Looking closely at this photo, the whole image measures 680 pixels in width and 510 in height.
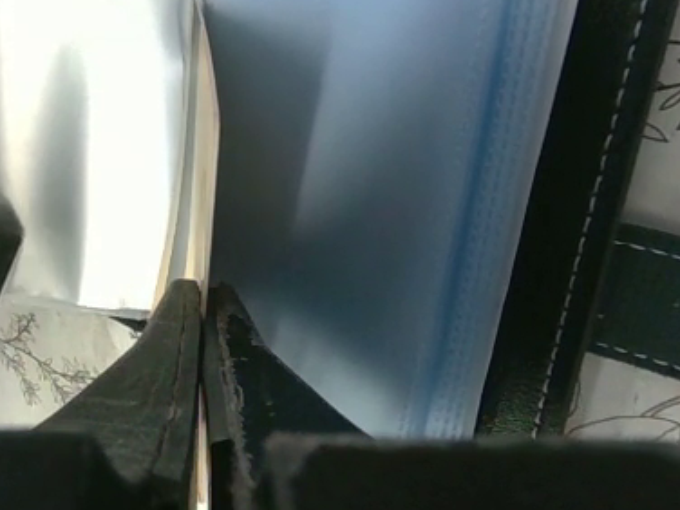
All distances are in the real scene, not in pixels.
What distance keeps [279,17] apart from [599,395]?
0.271 ft

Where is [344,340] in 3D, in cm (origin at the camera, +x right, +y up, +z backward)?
(0.0, -1.7, -15.7)

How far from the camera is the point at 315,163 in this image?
144 mm

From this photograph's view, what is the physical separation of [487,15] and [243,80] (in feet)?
0.170

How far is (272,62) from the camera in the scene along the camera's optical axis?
141mm

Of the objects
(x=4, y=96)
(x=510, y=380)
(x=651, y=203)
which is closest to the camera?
(x=651, y=203)

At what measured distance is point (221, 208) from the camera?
0.162 metres

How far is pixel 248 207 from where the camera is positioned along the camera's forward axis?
0.158 m

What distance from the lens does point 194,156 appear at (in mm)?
161

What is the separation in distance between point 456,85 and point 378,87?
0.56 inches

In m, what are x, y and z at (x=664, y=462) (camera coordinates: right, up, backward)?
(0.013, -0.009, -0.036)

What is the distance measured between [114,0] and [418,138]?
0.070 metres

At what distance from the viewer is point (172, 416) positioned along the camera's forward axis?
0.082 metres

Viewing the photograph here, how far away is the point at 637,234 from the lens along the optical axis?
0.123 meters

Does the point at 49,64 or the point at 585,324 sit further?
the point at 49,64

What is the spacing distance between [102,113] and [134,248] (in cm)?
3.3

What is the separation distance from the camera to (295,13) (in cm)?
13.4

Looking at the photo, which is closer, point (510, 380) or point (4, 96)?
point (510, 380)

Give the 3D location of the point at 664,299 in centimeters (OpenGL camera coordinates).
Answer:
(4.7, -0.6, -12.4)

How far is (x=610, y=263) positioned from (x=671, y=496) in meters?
0.095

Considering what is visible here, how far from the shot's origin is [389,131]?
0.132m

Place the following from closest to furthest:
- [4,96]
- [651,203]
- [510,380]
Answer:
1. [651,203]
2. [510,380]
3. [4,96]
